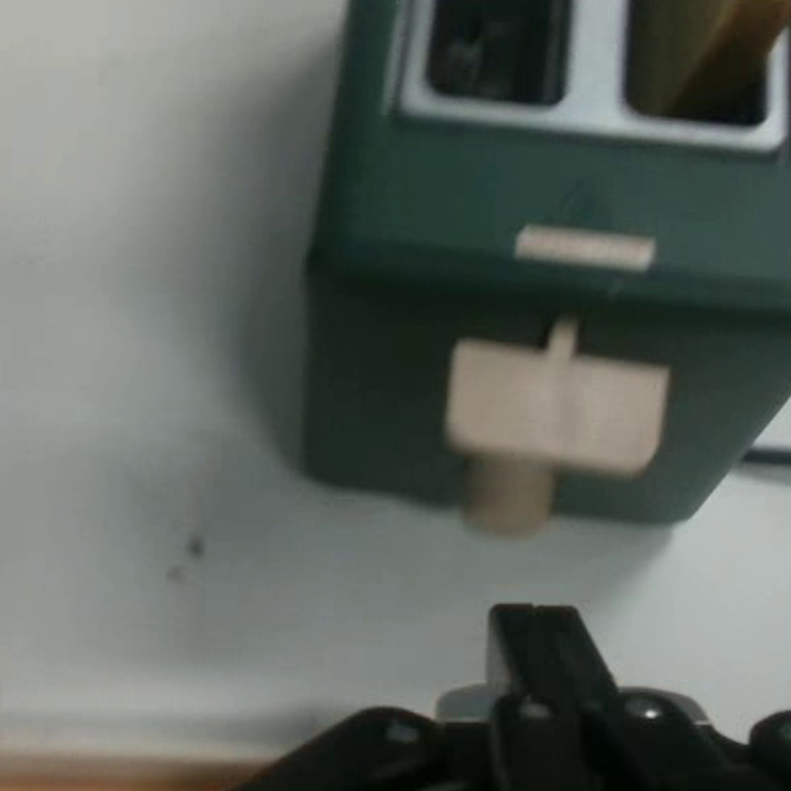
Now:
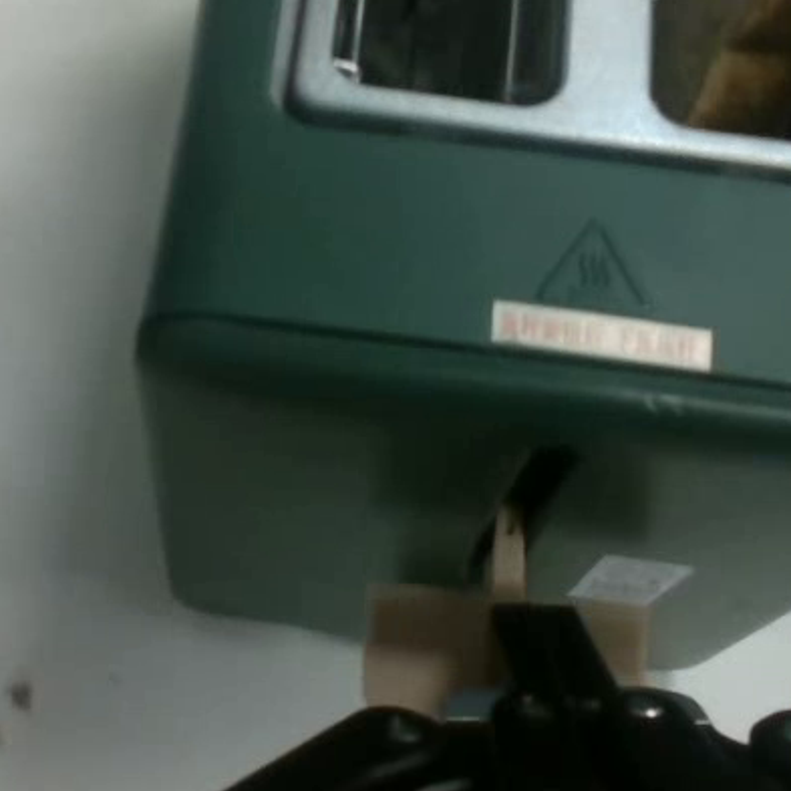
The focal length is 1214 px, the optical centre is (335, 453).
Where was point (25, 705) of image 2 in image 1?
[199, 556]
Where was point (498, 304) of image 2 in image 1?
[524, 229]
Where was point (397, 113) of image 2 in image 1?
[462, 115]
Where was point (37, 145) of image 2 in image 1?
[192, 153]
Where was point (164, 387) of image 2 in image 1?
[322, 285]
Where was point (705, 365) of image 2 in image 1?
[651, 261]
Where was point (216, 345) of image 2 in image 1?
[354, 257]
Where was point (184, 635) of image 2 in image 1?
[311, 504]
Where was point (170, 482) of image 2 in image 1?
[316, 361]
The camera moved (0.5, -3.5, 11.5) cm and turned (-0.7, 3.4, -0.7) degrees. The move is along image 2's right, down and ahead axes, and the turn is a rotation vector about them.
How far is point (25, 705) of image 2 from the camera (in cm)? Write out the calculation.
Match in image 1: (199, 556)
Lens distortion: small
Corrected for the turn = (199, 556) rotated by (0.7, -3.4, 0.7) degrees = (124, 540)
Disparity in y = 540 - 705 = -165 px
Pixels from centre = 540 - 453 = 87 px
Depth = (focal length × move down - pixels from centre × move ahead) / disparity = (1214 × (-3.5) - 87 × 11.5) / (-165) = (-4249 - 1000.5) / (-165) = -5249.5 / (-165) = 31.8 cm
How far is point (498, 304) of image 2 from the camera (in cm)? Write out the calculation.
Match in image 1: (524, 229)
Lens distortion: small
Corrected for the turn = (524, 229) rotated by (0.7, -3.4, 0.7) degrees = (454, 217)
Disparity in y = 217 - 304 = -87 px
Pixels from centre = 217 - 453 = -236 px
Depth = (focal length × move down - pixels from centre × move ahead) / disparity = (1214 × (-3.5) - (-236) × 11.5) / (-87) = (-4249 - (-2714)) / (-87) = -1535 / (-87) = 17.6 cm
